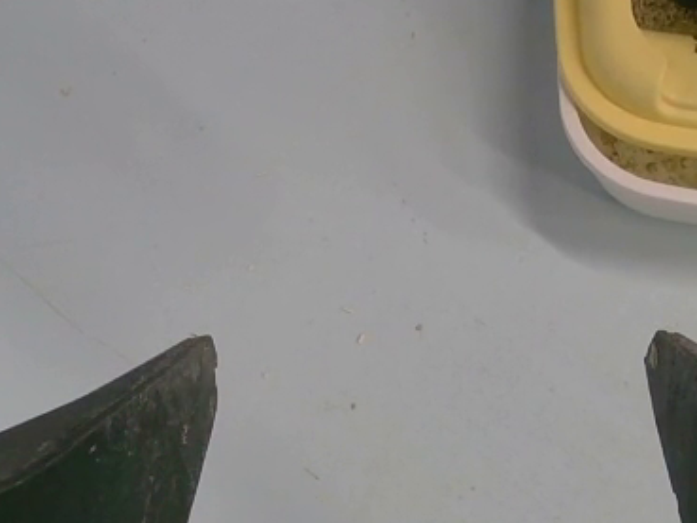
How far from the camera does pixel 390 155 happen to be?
0.481 metres

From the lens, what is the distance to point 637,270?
1.352 ft

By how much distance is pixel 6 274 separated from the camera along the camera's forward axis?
0.523 m

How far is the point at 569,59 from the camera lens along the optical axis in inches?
14.53

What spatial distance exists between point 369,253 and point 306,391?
0.300ft

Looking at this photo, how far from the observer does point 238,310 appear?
1.535 ft

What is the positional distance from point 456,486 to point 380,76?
27.4 centimetres

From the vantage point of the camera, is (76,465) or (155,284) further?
(155,284)

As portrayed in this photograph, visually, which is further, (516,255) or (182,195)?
(182,195)

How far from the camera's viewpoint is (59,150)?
0.551m

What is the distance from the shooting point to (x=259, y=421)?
0.439 meters

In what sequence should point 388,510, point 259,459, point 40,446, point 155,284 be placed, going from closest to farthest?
point 40,446 → point 388,510 → point 259,459 → point 155,284

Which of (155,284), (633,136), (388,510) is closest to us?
(633,136)

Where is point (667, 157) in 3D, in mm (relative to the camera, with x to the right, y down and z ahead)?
(160, -52, 353)

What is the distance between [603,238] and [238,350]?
0.752 feet

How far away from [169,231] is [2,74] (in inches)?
8.15

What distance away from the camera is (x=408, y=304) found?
1.446ft

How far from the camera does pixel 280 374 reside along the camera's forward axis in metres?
0.446

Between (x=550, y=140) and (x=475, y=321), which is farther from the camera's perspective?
(x=550, y=140)

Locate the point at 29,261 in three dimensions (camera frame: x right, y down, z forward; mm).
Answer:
(-211, 0, 522)

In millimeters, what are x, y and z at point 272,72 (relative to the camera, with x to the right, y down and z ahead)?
(-52, -133, 530)

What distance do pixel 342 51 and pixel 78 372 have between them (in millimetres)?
273
